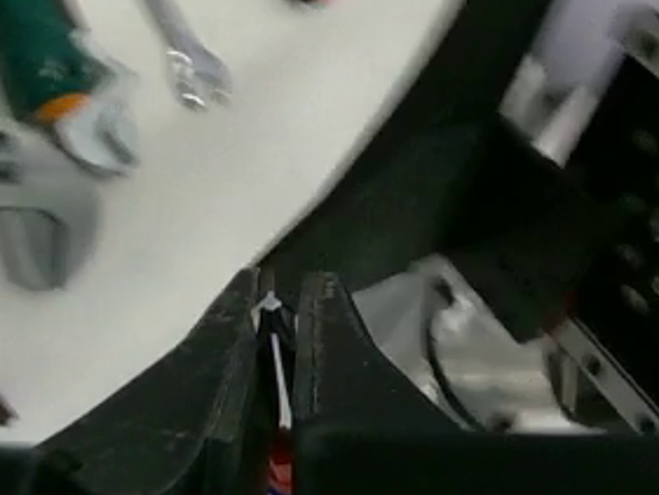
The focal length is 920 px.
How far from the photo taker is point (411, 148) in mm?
226

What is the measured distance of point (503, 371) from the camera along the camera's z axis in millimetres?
519

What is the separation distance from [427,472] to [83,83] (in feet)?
1.126

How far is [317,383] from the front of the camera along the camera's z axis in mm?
97

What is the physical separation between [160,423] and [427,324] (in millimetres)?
452

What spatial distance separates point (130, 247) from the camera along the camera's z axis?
1.319 ft

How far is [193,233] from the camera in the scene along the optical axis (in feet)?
1.412

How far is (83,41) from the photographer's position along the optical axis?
15.20 inches

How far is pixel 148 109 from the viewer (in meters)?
0.416

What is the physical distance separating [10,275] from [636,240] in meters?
0.240

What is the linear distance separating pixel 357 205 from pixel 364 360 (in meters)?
0.129

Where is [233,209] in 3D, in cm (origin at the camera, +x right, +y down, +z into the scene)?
(-4.7, -1.9, 45.2)

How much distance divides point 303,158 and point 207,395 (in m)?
0.404

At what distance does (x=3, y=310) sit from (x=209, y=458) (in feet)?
0.966

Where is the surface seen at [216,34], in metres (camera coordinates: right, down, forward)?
(-0.056, -0.107, 0.453)

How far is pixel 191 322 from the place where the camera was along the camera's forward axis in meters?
0.425

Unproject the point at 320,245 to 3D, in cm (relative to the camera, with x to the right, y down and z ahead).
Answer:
(-0.2, -0.1, 23.4)

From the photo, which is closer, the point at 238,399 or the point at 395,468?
the point at 395,468

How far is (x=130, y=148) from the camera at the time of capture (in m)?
0.399
